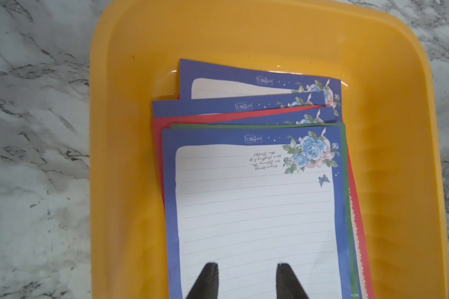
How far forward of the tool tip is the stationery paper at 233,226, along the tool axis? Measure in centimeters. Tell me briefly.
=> 7.7 centimeters along the approach axis.
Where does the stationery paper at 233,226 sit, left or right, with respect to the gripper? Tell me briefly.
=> Easy: left.
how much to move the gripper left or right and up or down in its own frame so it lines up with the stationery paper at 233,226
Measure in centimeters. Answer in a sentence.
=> Shift 1.1 centimeters to the left and 5.0 centimeters down.
